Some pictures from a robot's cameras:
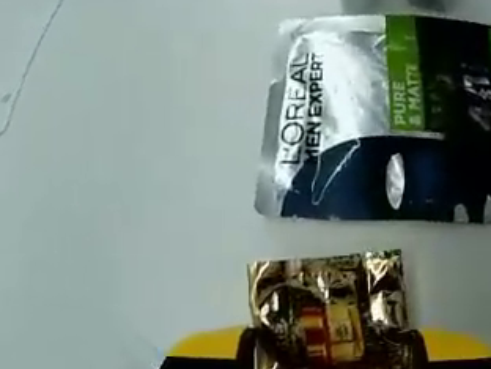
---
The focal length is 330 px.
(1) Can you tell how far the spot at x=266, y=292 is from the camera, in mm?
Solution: 129 millimetres
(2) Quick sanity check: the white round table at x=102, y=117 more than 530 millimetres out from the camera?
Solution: no
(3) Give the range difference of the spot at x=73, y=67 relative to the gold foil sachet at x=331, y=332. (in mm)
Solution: 144 millimetres
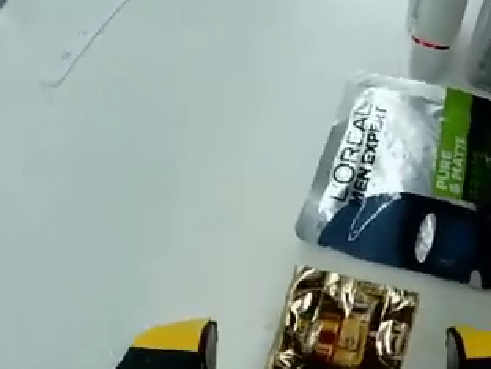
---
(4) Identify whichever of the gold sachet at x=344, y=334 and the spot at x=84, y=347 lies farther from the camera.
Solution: the spot at x=84, y=347
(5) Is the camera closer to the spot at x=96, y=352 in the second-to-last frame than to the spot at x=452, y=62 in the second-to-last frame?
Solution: no
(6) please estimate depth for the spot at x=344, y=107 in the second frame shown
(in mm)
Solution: 197 millimetres
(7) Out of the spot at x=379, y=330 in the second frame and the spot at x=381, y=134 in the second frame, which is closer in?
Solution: the spot at x=379, y=330 in the second frame
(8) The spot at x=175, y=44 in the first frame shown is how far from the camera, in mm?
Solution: 217 millimetres
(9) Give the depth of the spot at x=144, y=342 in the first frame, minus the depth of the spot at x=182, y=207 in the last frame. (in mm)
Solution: -31 millimetres
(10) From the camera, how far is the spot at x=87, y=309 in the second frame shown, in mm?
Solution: 190 millimetres
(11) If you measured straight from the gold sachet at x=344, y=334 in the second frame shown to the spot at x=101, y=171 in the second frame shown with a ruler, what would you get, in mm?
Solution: 195 millimetres
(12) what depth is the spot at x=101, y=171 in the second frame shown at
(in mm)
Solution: 232 millimetres
